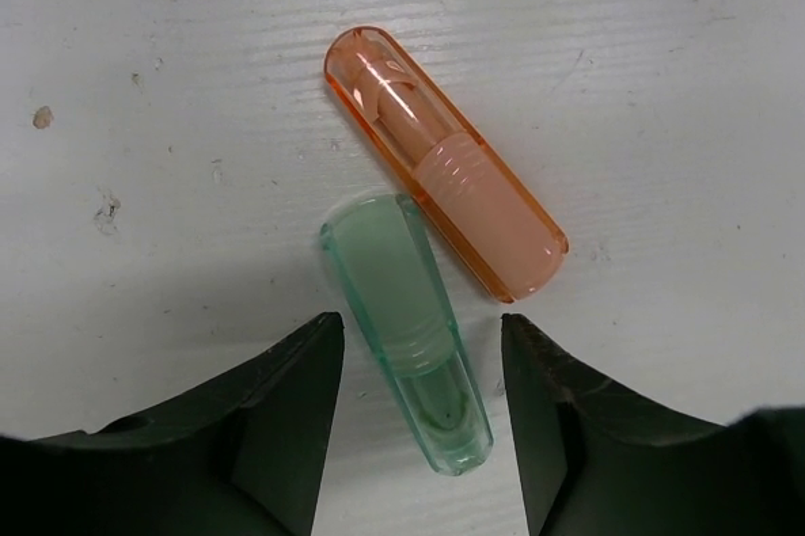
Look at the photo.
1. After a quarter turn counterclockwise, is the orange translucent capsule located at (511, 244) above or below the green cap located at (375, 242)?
above
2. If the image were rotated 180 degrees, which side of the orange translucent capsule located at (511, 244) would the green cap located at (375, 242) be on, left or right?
right
